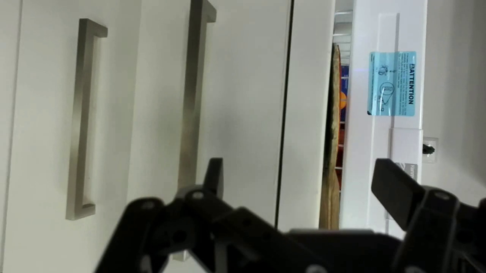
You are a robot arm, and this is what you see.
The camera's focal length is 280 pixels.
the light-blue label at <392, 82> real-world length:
9.4 cm
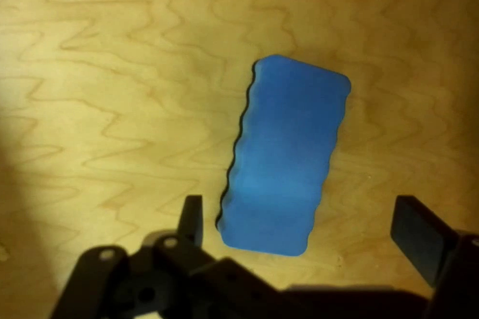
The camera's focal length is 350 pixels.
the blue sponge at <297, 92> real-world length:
10.6 cm
